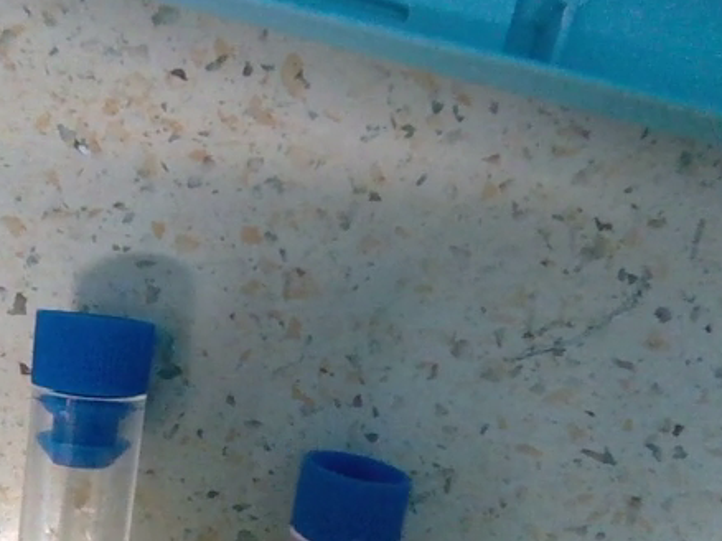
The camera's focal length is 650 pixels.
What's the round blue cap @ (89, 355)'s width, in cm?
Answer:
About 1.1 cm.
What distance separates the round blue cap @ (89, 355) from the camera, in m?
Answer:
About 0.086 m.
